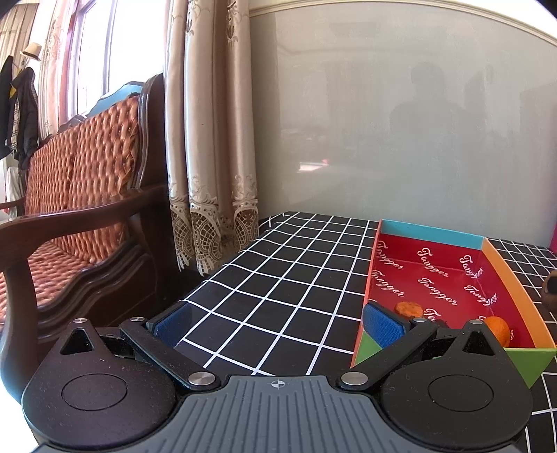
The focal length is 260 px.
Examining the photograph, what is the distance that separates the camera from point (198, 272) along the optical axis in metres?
0.601

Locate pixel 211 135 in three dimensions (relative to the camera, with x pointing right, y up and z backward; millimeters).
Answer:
(-141, 222, -508)

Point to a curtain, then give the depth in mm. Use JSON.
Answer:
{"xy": [209, 139], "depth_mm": 505}

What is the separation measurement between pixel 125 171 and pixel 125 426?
27.16 inches

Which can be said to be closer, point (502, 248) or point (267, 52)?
point (502, 248)

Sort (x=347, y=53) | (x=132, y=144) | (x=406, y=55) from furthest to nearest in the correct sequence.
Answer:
(x=132, y=144), (x=347, y=53), (x=406, y=55)

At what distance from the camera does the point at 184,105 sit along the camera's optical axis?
1.522 ft

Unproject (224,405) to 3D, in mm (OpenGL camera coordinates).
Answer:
(-12, -38, -50)

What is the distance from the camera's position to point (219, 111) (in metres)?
0.512

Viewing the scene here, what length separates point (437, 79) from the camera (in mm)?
391

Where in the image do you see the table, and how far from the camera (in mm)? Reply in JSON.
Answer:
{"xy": [279, 265], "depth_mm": 344}

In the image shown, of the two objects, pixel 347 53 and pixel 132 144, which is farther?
pixel 132 144

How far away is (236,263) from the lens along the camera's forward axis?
344 mm

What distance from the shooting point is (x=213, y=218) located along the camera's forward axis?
55.4 centimetres

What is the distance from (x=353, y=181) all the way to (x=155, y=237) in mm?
500

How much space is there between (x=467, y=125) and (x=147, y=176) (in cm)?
75.8

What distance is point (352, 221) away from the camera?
51.1cm

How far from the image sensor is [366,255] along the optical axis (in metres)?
0.366

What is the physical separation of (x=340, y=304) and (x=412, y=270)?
0.428 ft

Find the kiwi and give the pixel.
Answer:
(550, 289)

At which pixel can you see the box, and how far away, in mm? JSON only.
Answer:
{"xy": [432, 240], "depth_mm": 317}

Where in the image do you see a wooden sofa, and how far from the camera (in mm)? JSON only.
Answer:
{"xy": [77, 209], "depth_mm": 392}
